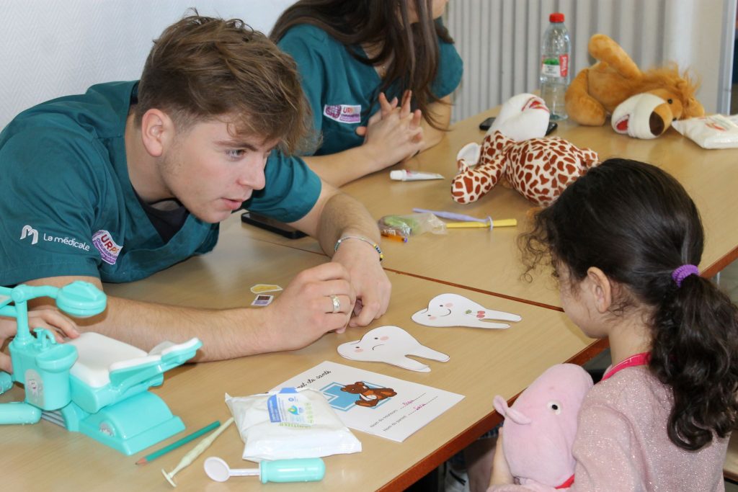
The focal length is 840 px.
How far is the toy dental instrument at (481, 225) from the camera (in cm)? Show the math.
Edges: (445, 226), (517, 222)
True size across the view ≈ 15.6 cm
Apparent size = sqrt((517 - 445)^2 + (226 - 222)^2) = 72 px
Distance = focal length * true size / apparent size = 840 * 15.6 / 72 = 182.0 cm
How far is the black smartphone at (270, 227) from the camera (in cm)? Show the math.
Edges: (241, 215), (304, 237)
True size across the view ≈ 15.2 cm
Apparent size = sqrt((304 - 241)^2 + (237 - 215)^2) = 67 px
Distance = focal length * true size / apparent size = 840 * 15.2 / 67 = 190.6 cm
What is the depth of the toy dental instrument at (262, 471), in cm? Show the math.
Edges: (203, 469), (325, 471)
True size across the view ≈ 14.5 cm
Apparent size = sqrt((325 - 203)^2 + (471 - 469)^2) = 122 px
Distance = focal length * true size / apparent size = 840 * 14.5 / 122 = 99.8 cm
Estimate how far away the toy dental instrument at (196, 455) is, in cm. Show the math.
Edges: (231, 417), (170, 485)
True size across the view ≈ 11.5 cm
Apparent size = sqrt((231 - 170)^2 + (485 - 417)^2) = 91 px
Distance = focal length * true size / apparent size = 840 * 11.5 / 91 = 106.2 cm
